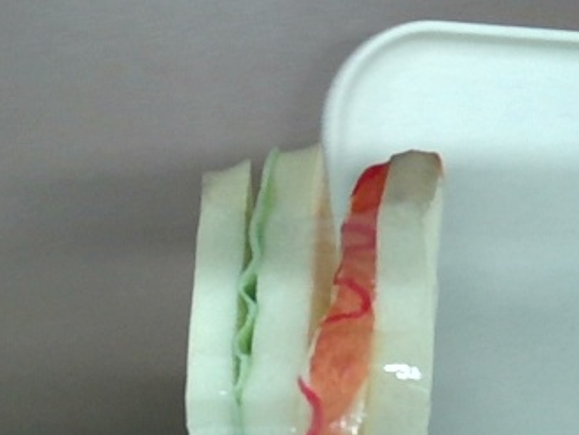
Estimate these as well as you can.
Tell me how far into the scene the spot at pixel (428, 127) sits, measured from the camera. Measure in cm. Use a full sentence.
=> Measured from the camera, the spot at pixel (428, 127) is 24 cm away.
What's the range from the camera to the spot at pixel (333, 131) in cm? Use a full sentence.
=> The distance between the camera and the spot at pixel (333, 131) comes out to 24 cm.
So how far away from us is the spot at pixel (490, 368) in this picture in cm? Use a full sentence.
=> The camera sees the spot at pixel (490, 368) at a depth of 26 cm.
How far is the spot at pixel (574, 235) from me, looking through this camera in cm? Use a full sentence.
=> The picture puts the spot at pixel (574, 235) at a depth of 24 cm.
